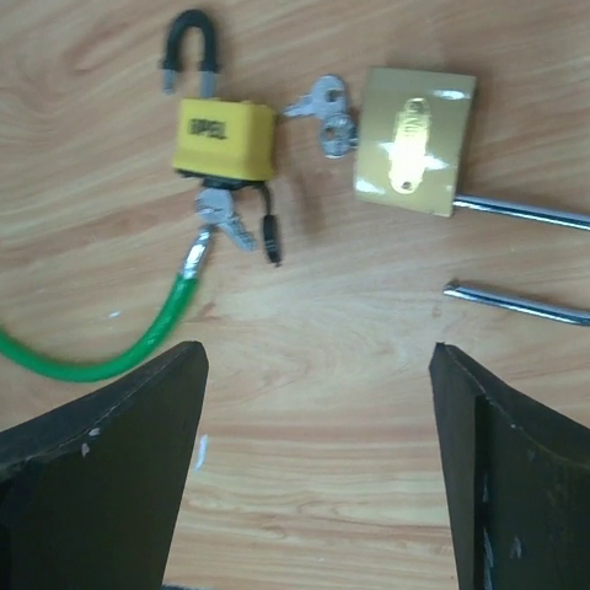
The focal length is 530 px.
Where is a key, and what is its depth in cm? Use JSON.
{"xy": [216, 212], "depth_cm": 26.6}
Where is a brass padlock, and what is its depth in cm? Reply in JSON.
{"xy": [416, 111], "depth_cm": 21.2}
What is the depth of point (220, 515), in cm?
35.0
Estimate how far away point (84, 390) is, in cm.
37.4
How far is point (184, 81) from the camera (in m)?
0.271
